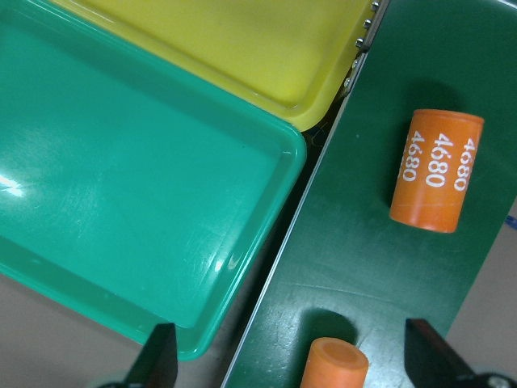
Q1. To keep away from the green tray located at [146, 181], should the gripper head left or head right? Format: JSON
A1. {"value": "right"}

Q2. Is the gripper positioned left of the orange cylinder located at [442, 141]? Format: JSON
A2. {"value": true}

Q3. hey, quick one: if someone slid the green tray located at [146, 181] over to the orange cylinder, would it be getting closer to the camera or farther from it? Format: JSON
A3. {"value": "closer"}

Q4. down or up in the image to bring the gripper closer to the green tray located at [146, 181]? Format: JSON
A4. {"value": "up"}

